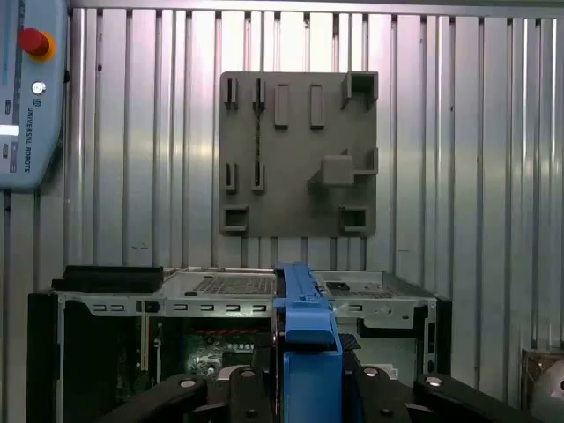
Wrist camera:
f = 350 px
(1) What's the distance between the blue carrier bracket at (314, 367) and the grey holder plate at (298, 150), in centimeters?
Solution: 36.2 cm
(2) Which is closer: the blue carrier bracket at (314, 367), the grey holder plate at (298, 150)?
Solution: the blue carrier bracket
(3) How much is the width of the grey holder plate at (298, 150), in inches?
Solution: 8.0 in
